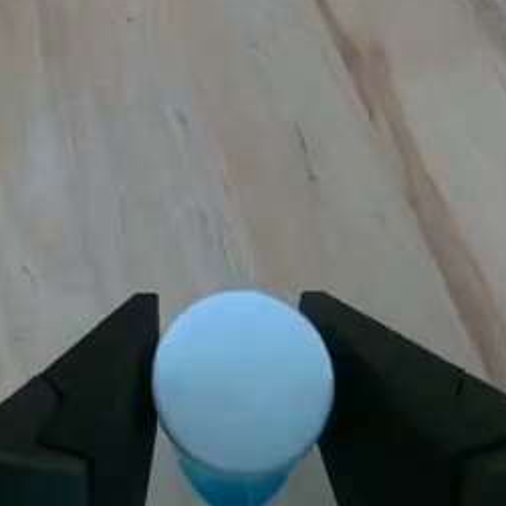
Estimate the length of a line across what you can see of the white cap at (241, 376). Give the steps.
Real span: about 2.4 cm
Edge pixels: (241, 291), (241, 472)
Apparent span = 472 - 291 = 181 px
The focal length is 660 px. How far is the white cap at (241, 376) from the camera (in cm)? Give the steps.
Depth = focal length * real span / apparent span = 660 * 2.4 / 181 = 8.8 cm
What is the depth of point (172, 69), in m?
0.22
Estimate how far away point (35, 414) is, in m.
0.07
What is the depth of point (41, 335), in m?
0.18
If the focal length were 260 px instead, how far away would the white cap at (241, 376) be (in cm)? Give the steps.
Depth = focal length * real span / apparent span = 260 * 2.4 / 181 = 3.4 cm
